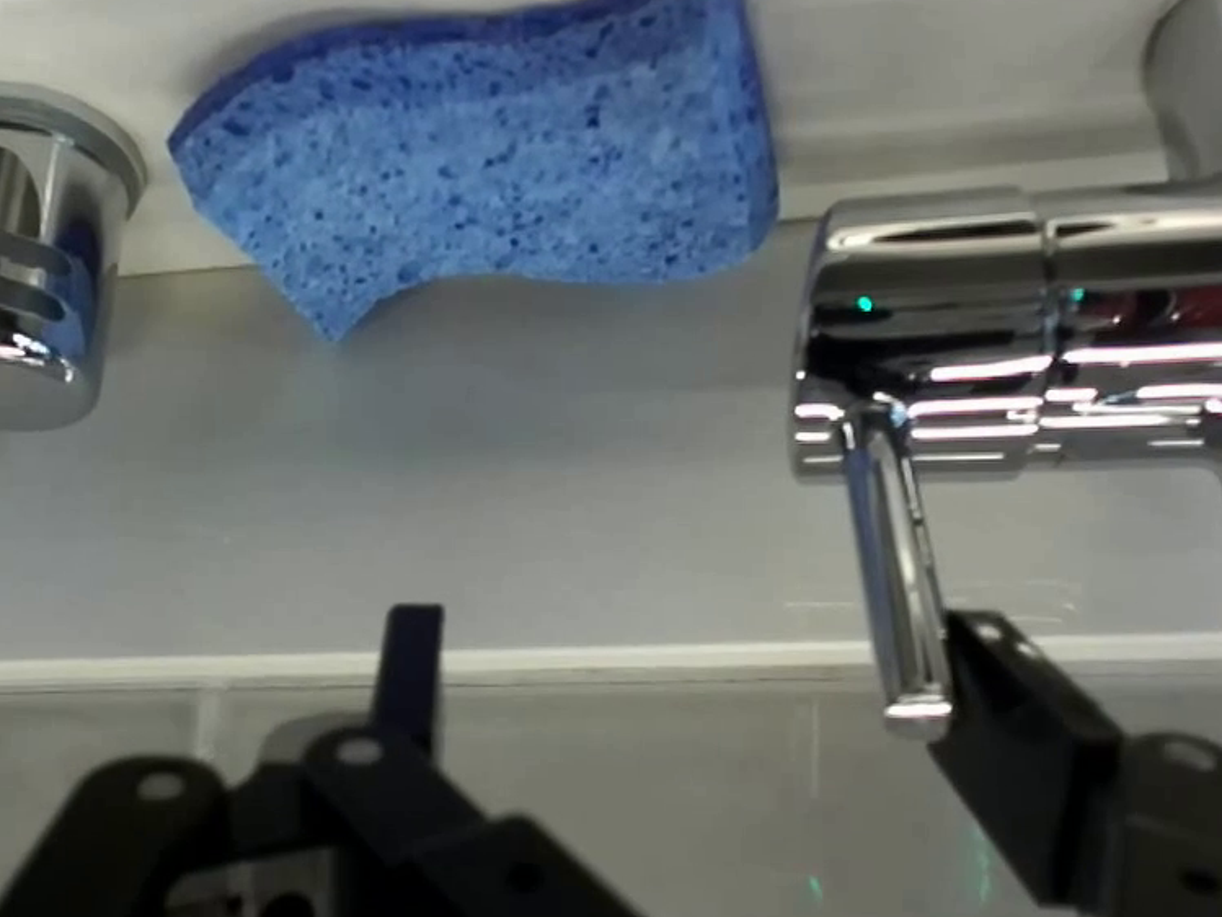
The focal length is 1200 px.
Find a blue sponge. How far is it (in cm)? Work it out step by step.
Location: (532, 142)
Edges: (206, 215), (762, 101)
Apparent size = sqrt((762 - 206)^2 + (215 - 101)^2) = 568 px
Physical size ≈ 10.8 cm
Distance from the camera = focal length * physical size / apparent size = 1200 * 10.8 / 568 = 22.8 cm
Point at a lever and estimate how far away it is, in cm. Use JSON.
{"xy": [903, 596], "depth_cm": 15.8}
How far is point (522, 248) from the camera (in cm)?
25.7
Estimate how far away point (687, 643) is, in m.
0.25
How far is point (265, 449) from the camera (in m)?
0.28
